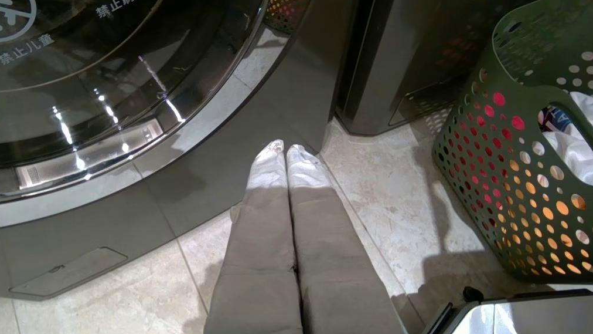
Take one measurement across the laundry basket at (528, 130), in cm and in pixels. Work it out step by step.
Actual size: about 42.5 cm
Edges: (528, 4), (528, 280)
Apparent size = 280 - 4 = 276 px
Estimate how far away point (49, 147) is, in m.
0.373
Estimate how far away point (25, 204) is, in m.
0.386
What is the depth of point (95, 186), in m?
0.424
